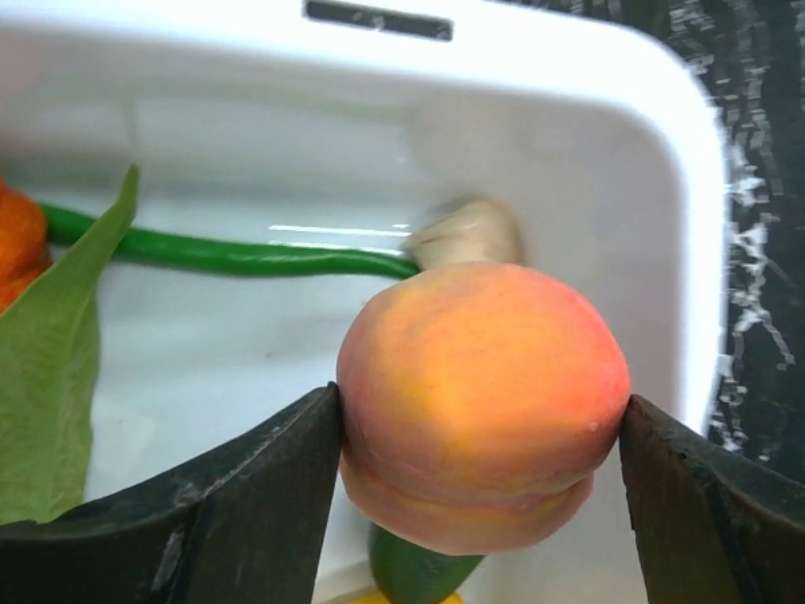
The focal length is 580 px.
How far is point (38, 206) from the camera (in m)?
0.23
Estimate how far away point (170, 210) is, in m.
0.25
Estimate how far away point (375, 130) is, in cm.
18.8
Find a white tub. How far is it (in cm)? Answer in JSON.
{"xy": [307, 130], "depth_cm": 18.8}
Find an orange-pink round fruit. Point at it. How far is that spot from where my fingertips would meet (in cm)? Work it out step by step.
Where the fingertips would meet: at (479, 399), depth ≈ 14.9 cm
Orange-pink round fruit: at (483, 381), depth ≈ 11.8 cm
Forward = object depth − fingertip depth = 11.8 − 14.9 = -3.1 cm
Right of the fingertips ≈ 0.1 cm
Down from the fingertips ≈ -0.7 cm
Straight-line distance = √(forward² + right² + down²) = √((-3.1)² + 0.1² + (-0.7)²) = 3.2 cm
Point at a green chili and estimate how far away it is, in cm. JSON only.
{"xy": [236, 259], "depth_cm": 25.7}
